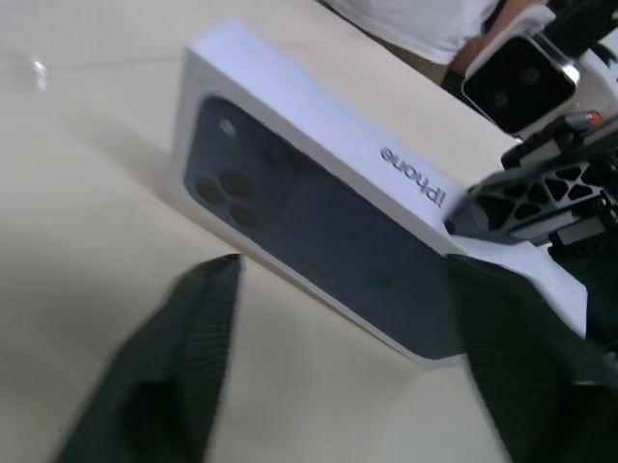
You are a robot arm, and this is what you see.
The camera is separated from the spot at pixel 176,175 by 0.18 m.
The distance separating the spot at pixel 332,194 and the spot at pixel 226,114 is roughly 0.05 m.
The spot at pixel 309,293 is at a depth of 0.20 m.
The spot at pixel 226,114 and the spot at pixel 342,321 differ in depth, and the closer of them is the spot at pixel 226,114.
In camera coordinates, the spot at pixel 268,194 has a depth of 0.16 m.
